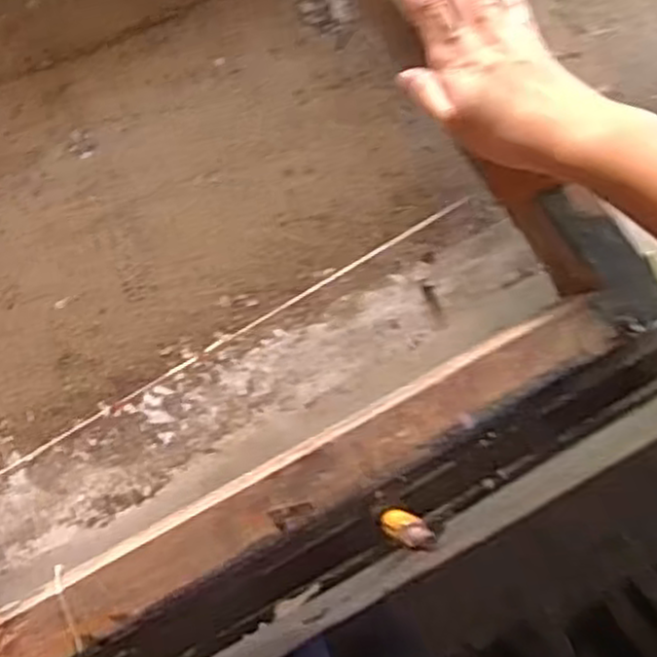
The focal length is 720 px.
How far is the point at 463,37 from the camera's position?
15.67 inches

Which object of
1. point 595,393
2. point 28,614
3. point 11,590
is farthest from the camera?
point 595,393

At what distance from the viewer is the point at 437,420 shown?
1.280 feet

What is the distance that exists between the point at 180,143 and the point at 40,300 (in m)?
0.128

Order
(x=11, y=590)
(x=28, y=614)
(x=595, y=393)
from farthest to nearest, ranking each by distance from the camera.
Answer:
(x=595, y=393) → (x=11, y=590) → (x=28, y=614)

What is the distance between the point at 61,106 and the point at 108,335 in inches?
5.82

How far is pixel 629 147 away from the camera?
0.361m

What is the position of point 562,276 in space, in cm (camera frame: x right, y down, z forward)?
(12.0, -3.3, 44.1)

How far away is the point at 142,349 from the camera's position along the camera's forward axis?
0.412 metres

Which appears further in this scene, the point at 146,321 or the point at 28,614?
the point at 146,321

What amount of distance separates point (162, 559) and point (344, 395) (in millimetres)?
136

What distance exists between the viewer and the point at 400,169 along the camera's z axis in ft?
1.489

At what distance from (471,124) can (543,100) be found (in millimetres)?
34

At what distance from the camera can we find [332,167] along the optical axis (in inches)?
17.59

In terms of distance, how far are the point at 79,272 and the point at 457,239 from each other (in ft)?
0.737

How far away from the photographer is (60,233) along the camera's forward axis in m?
0.407

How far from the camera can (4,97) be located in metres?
0.406

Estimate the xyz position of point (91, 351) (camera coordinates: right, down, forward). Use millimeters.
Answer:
(-137, 14, 405)

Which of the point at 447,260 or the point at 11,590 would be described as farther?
the point at 447,260

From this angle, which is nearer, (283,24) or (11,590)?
(11,590)

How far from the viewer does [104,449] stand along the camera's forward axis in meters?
0.401

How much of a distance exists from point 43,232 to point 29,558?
7.10 inches

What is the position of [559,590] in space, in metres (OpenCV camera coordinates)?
(0.328, 0.389, 1.348)
